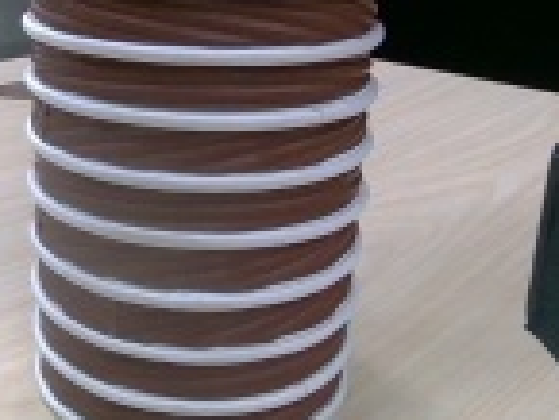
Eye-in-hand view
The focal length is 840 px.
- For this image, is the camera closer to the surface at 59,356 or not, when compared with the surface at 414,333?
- Yes.
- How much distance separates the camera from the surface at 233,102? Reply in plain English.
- I'd say 17.4 cm.
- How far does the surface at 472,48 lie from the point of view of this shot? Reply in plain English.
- Around 77.3 cm.
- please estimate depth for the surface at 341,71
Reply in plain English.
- Roughly 18.7 cm.
